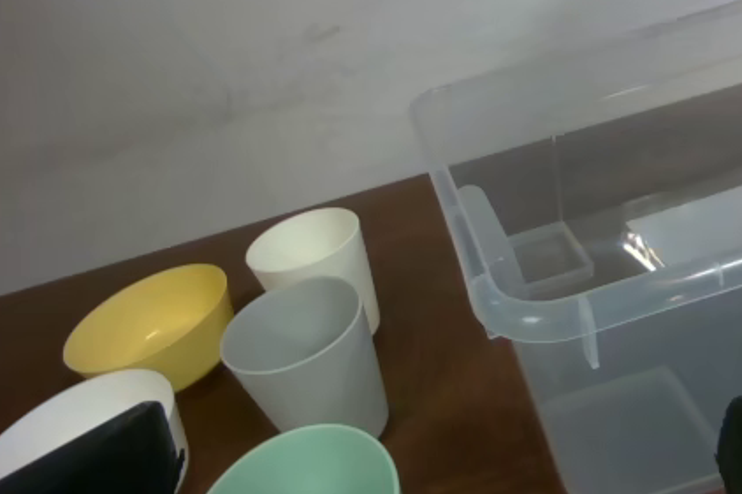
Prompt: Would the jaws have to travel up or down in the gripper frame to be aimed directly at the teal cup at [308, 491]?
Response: down

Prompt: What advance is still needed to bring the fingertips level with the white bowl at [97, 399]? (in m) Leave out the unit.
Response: 0.201

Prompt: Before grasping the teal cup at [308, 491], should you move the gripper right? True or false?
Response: false

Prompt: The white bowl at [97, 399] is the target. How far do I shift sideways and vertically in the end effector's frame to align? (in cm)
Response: 22.4 left / 18.1 down

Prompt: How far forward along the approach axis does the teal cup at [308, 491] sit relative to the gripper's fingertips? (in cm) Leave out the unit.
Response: 9.1

